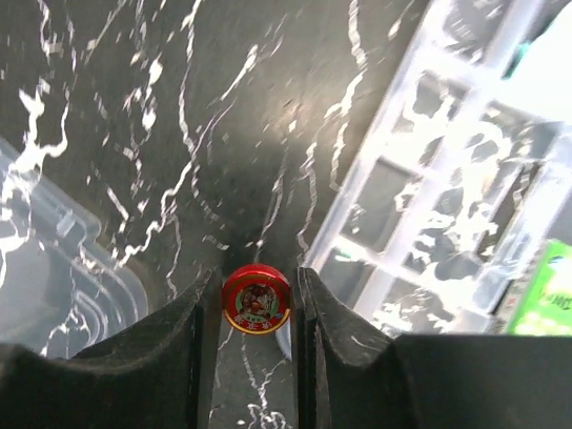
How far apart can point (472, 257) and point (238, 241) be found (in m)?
0.12

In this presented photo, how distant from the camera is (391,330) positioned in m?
0.21

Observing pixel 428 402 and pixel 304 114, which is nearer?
pixel 428 402

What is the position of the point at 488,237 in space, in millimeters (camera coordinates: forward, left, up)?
(204, -100, -11)

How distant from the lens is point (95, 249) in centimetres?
20.8

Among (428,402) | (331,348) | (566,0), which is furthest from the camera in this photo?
(566,0)

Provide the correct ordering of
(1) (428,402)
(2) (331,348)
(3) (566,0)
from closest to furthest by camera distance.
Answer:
(1) (428,402), (2) (331,348), (3) (566,0)

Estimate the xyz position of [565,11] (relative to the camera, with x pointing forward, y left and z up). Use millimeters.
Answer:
(187, -124, 91)

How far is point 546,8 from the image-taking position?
0.616 ft

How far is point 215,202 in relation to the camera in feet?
0.67

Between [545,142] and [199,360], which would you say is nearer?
[199,360]

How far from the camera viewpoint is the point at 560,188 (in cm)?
20.0

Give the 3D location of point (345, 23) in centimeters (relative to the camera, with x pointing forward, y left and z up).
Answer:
(19.1, -2.7, 8.7)

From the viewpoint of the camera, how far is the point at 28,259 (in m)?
0.21

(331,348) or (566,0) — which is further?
(566,0)

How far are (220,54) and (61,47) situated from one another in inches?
2.97

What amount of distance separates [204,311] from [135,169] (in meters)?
0.12

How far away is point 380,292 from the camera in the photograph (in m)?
0.21

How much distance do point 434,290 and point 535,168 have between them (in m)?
0.07

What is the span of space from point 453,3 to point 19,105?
20.9 cm

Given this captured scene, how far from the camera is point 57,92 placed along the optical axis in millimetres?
197

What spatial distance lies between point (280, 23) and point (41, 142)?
0.13m

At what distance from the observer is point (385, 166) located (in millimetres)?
200
